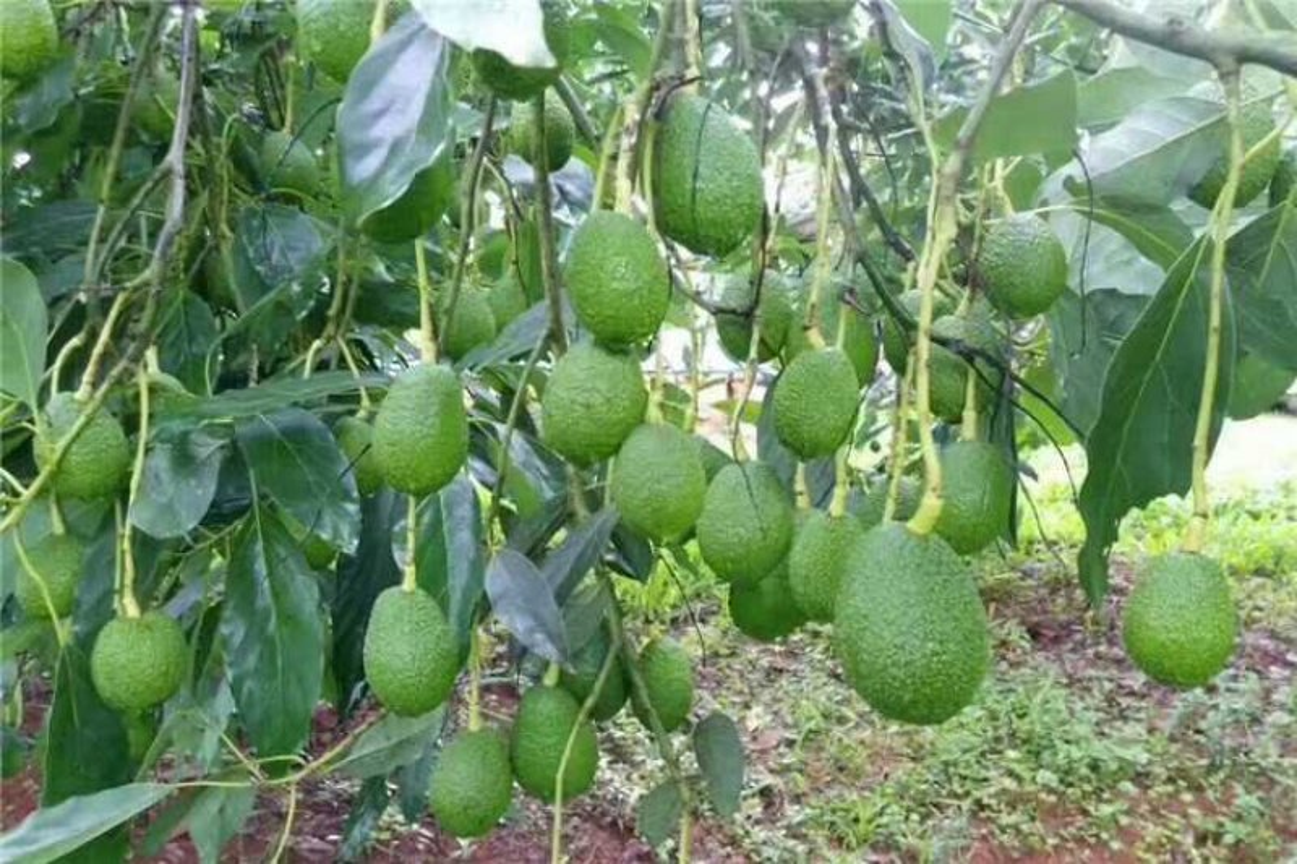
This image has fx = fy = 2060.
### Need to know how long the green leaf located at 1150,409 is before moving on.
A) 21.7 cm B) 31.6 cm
A) 21.7 cm

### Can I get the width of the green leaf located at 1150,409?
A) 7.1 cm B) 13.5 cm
A) 7.1 cm

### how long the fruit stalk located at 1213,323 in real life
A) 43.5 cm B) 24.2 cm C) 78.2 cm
B) 24.2 cm

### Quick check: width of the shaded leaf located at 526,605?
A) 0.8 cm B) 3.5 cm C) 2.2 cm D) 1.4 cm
B) 3.5 cm

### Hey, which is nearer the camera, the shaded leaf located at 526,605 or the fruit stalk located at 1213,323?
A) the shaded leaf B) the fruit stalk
B) the fruit stalk

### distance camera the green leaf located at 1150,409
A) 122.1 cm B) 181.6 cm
A) 122.1 cm

